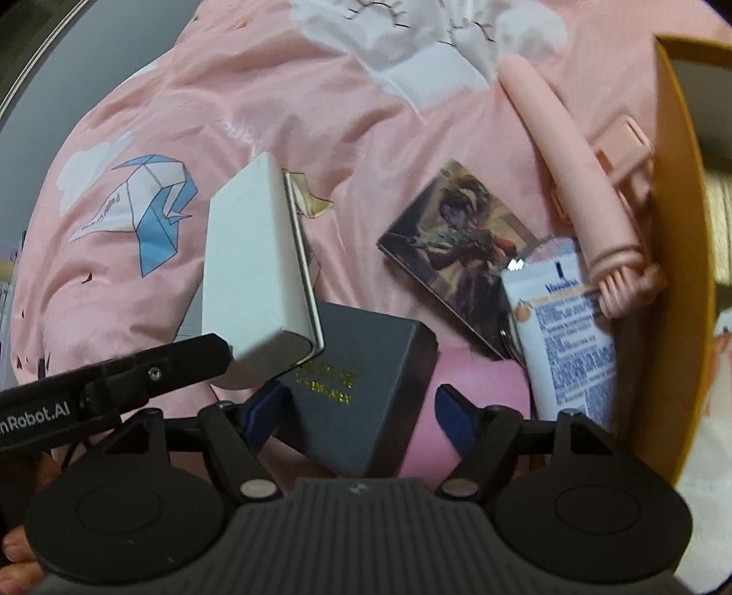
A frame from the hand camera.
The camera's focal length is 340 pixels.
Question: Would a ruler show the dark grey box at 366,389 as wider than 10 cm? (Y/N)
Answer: N.

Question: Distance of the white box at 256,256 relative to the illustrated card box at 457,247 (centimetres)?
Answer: 10.0 cm

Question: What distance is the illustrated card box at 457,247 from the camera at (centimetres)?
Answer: That's 15.4 cm.

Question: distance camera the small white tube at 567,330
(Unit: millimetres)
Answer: The small white tube at 567,330 sits about 133 mm away.

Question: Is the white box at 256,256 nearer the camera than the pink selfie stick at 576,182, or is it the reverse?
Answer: That would be the pink selfie stick.

